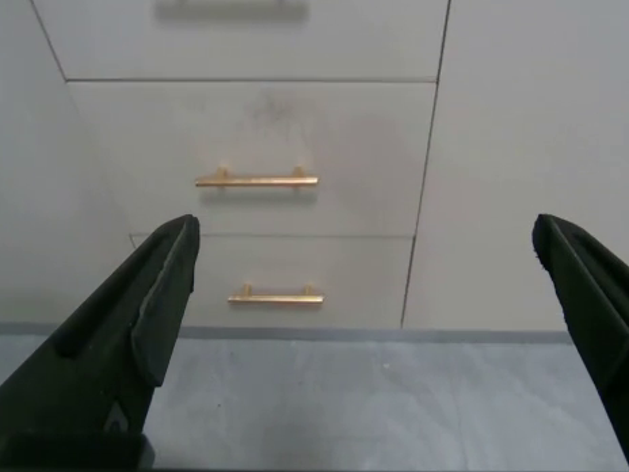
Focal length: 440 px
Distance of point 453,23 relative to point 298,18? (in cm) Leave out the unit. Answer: 14.9
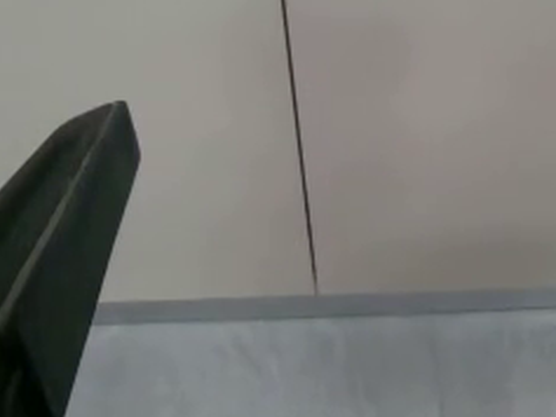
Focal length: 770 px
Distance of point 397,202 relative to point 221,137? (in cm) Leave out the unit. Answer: 16.6
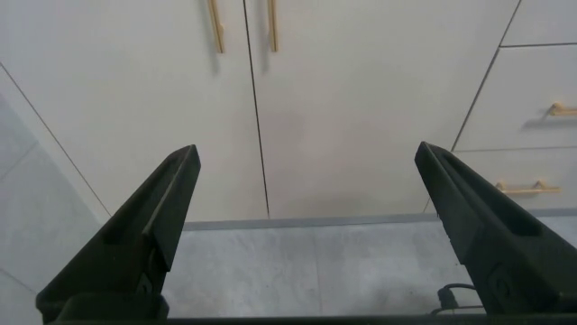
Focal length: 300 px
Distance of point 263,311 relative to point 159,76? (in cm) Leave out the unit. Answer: 57.4
